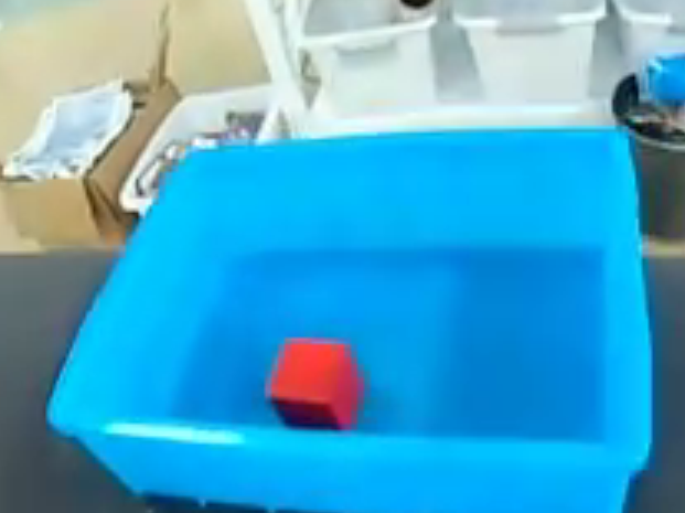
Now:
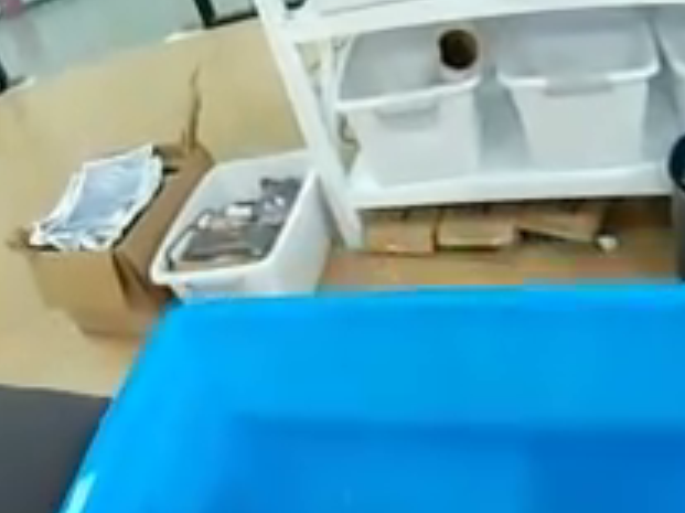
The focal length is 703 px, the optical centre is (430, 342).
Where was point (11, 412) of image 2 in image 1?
[27, 275]
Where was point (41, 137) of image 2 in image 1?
[7, 79]
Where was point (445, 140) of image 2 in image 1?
[402, 75]
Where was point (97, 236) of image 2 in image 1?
[70, 165]
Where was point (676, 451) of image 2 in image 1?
[575, 271]
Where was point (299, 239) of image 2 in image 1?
hidden
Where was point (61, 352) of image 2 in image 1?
hidden
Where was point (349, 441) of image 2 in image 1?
[320, 269]
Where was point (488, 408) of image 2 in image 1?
[429, 237]
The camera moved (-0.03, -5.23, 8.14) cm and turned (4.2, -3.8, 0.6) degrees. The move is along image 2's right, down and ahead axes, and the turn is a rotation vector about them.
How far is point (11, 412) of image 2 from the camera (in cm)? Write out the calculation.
Same point in image 1: (27, 275)
Lens distortion: too large to triangulate
Estimated depth ≈ 35.9 cm
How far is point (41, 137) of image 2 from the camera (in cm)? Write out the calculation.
Same point in image 1: (7, 79)
Lens distortion: too large to triangulate
Estimated depth ≈ 256.2 cm
